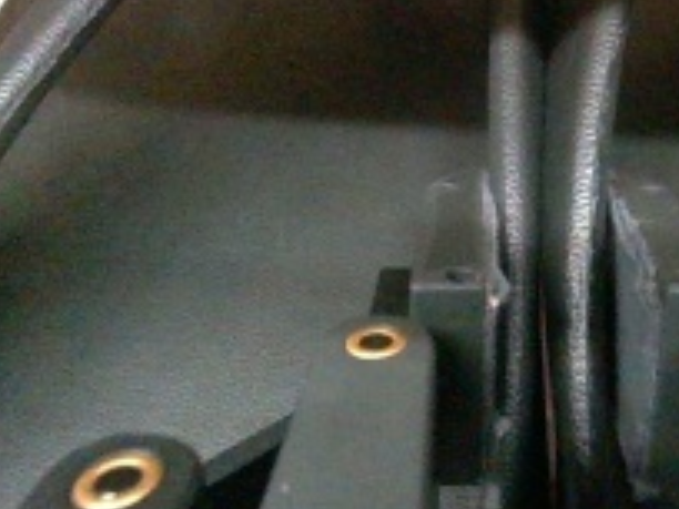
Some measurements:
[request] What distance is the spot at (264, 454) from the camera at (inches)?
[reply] Looks like 2.8 in.
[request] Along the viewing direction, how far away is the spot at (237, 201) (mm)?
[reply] Estimated at 157 mm.
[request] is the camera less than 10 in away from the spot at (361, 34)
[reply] Yes.
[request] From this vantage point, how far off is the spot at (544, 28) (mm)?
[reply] Roughly 106 mm.
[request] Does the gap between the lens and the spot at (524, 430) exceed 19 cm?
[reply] No.
